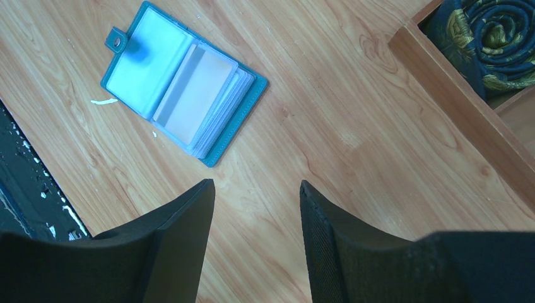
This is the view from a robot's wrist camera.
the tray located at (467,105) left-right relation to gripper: Right
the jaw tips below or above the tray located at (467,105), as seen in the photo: Below
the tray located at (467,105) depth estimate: 19.8 cm
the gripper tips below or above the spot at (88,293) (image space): Above
